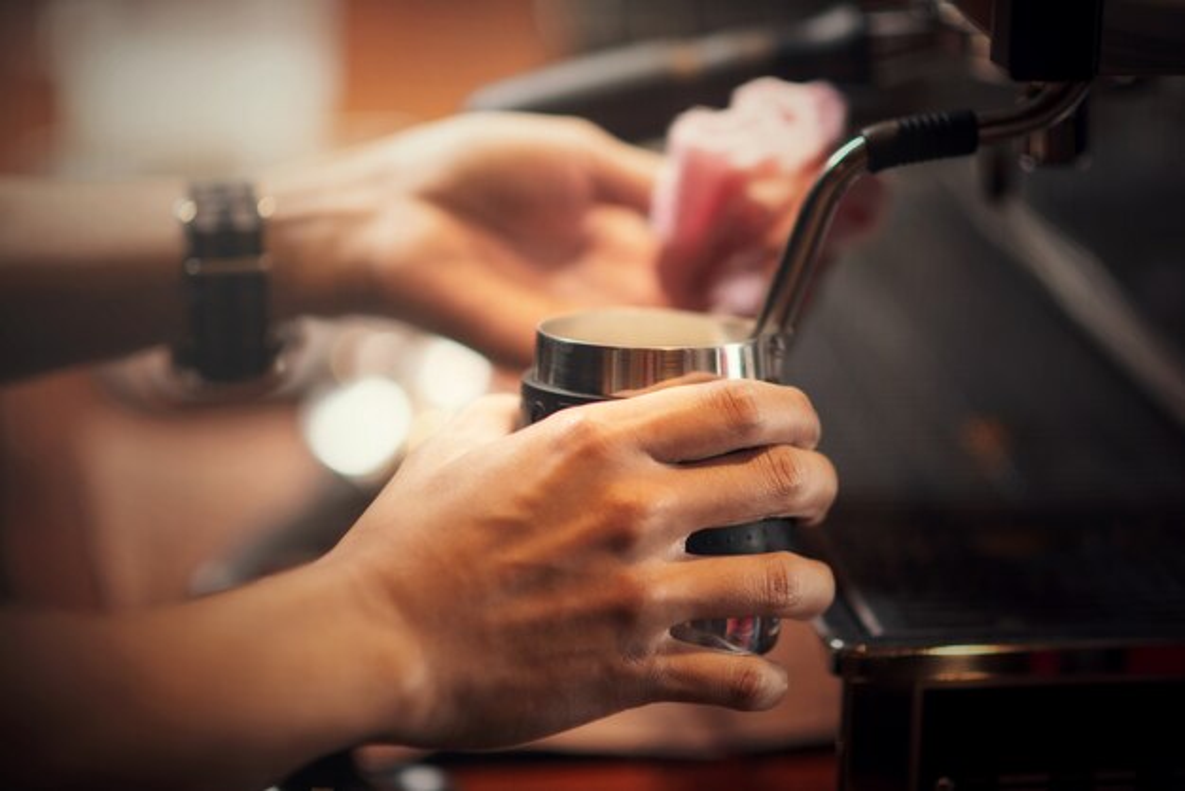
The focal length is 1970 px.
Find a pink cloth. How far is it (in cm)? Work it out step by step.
Position in the image: (739, 188)
Opposite edges: (680, 301), (795, 84)
Size in the image = sqrt((795 - 680)**2 + (301 - 84)**2) = 246 px
Physical size ~ 11.0 cm
Distance = focal length * physical size / size in the image = 1970 * 11.0 / 246 = 88.1 cm
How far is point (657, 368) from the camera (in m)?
0.646
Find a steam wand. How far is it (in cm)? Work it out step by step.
Position in the image: (886, 156)
Opposite edges: (754, 330), (1087, 84)
Size in the image = sqrt((1087 - 754)**2 + (330 - 84)**2) = 414 px
Physical size ~ 14.3 cm
Distance = focal length * physical size / size in the image = 1970 * 14.3 / 414 = 68.0 cm
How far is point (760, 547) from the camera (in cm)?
64.8
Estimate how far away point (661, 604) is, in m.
0.623
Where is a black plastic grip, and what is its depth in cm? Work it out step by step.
Position in the image: (920, 139)
Opposite edges: (867, 148), (977, 127)
Size in the image = sqrt((977 - 867)**2 + (148 - 127)**2) = 112 px
Physical size ~ 3.9 cm
Distance = focal length * physical size / size in the image = 1970 * 3.9 / 112 = 68.6 cm
